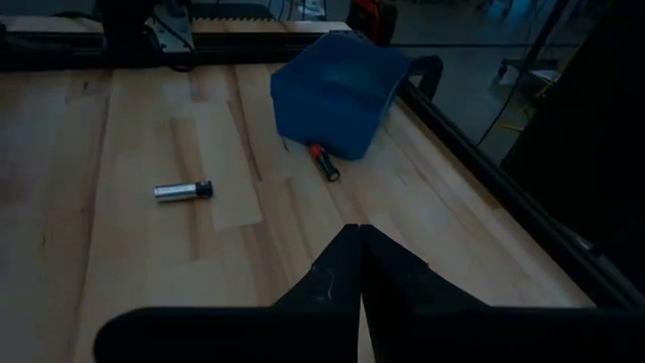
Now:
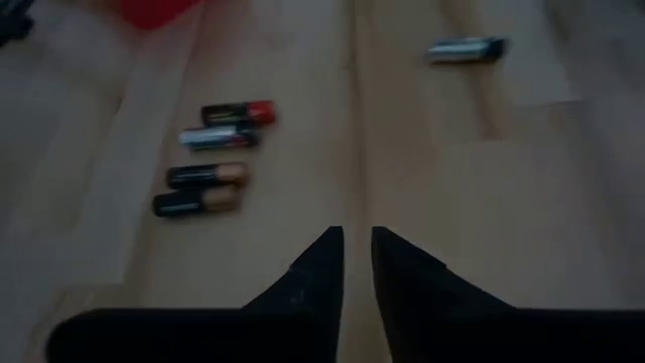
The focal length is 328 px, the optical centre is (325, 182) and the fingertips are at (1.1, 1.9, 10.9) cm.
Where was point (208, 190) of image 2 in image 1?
out of view
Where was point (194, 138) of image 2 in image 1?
out of view
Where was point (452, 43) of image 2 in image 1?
[173, 186]
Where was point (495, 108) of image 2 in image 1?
[203, 233]
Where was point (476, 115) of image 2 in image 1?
[188, 240]
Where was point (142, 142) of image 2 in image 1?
out of view
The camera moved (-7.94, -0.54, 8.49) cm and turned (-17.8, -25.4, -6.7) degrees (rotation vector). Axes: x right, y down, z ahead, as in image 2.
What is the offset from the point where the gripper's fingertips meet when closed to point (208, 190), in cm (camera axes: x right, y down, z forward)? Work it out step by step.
Match in image 1: out of view, so can't triangulate
Depth ≈ 19.1 cm
Right of the camera = (x - centre x) * depth / focal length = (208 - 325) * 19.1 / 328 = -6.8 cm
Down from the camera = (y - centre y) * depth / focal length = (190 - 182) * 19.1 / 328 = 0.5 cm
Offset = (right, down, depth) - fingertips = (-6.8, 0.5, 19.1) - (1.1, 1.9, 10.9) = (-7.9, -1.4, 8.2) cm
Between the fingers? no
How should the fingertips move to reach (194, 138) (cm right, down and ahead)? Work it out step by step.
Match in image 1: out of view, so can't triangulate
Depth ≈ 21.0 cm
Right of the camera = (x - centre x) * depth / focal length = (194 - 325) * 21.0 / 328 = -8.4 cm
Down from the camera = (y - centre y) * depth / focal length = (138 - 182) * 21.0 / 328 = -2.8 cm
Offset = (right, down, depth) - fingertips = (-8.4, -2.8, 21.0) - (1.1, 1.9, 10.9) = (-9.5, -4.7, 10.1) cm
Between the fingers? no
